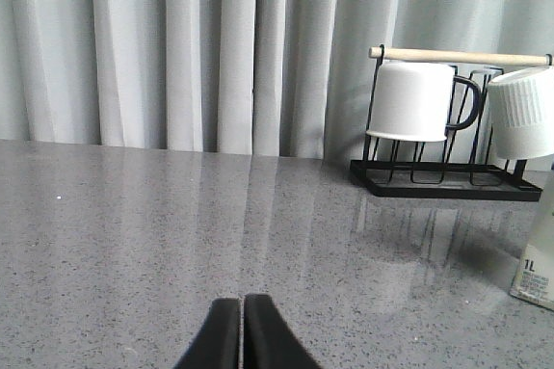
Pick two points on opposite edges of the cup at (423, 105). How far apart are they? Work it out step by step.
True span ≈ 8.7 cm
Edge pixels: (420, 141), (428, 63)
Span in pixels = √((428 − 420)² + (141 − 63)²) = 78 px
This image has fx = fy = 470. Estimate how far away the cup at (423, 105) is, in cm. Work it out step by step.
Depth = focal length × true span / span in pixels = 470 × 8.7 / 78 = 52.4 cm
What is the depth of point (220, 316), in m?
0.10
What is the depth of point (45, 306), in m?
0.33
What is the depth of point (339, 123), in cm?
76.9
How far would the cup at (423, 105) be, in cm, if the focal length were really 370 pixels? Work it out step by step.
Depth = focal length × true span / span in pixels = 370 × 8.7 / 78 = 41.3 cm
